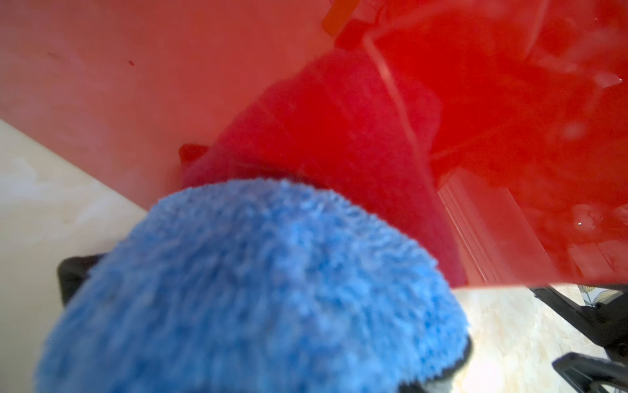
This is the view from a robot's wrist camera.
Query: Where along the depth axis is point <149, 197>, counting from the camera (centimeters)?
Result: about 10 cm
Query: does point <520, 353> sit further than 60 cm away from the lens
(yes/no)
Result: no
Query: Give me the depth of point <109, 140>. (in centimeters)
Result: about 10 cm
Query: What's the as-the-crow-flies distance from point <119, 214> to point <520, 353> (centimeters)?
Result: about 41 cm
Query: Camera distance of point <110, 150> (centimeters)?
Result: about 10 cm
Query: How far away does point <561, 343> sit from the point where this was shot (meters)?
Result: about 0.32 m
